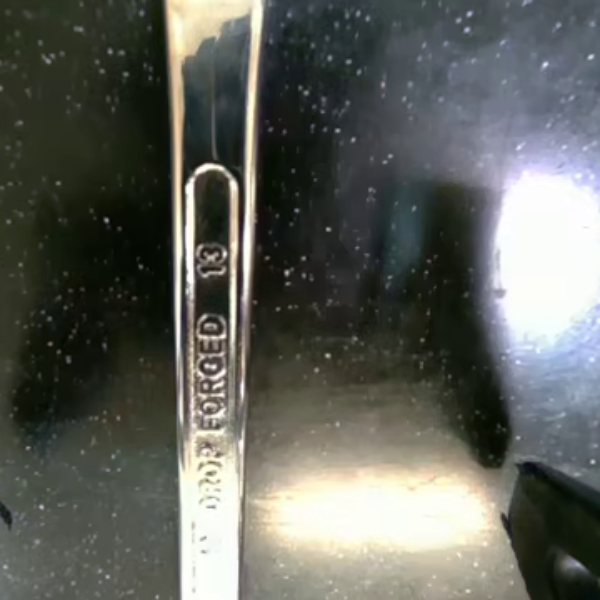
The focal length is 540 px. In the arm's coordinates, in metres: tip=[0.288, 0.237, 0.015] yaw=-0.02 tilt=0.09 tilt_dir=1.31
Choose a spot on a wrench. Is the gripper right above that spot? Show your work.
Wrench: pixel (215, 335)
Where the gripper would land: (238, 471)
Offset right in the picture ≈ -0.004 m
Offset up in the picture ≈ 0.029 m
Picture right, in the arm's axes = (cos(yaw), sin(yaw)) = (cos(-0.02), sin(-0.02)) = (1.000, -0.020)
Picture up, in the arm's axes = (-sin(yaw), cos(yaw)) = (0.020, 1.000)
Move = offset right * picture right + offset up * picture up = -0.004 * (1.000, -0.020) + 0.029 * (0.020, 1.000) = (-0.003, 0.029) m
Goal = tip + move = (0.288, 0.237) + (-0.003, 0.029) = (0.285, 0.266) m
Distance to move = sqrt((-0.003)^2 + 0.029^2) = 0.029 m
Lined up (within 0.02 m)? 0.029 >= 0.02, so no
